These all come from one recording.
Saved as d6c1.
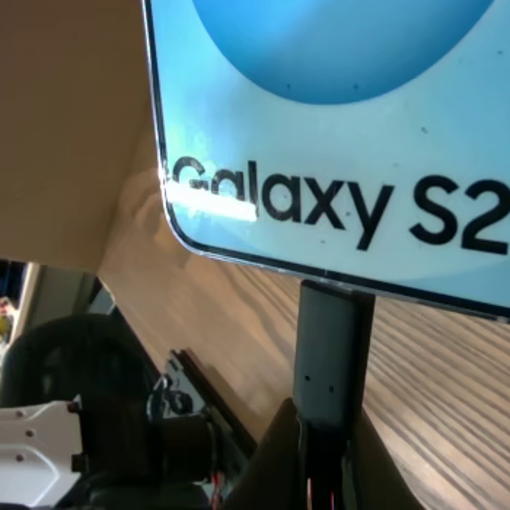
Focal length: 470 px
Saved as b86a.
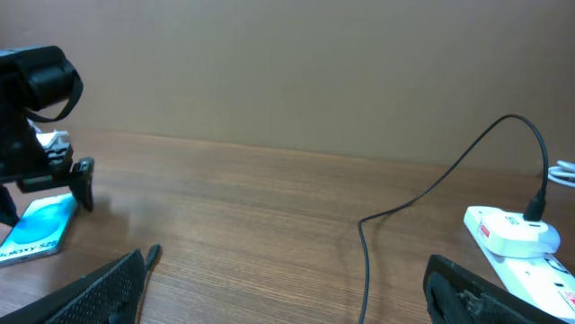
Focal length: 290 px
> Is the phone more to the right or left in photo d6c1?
Right.
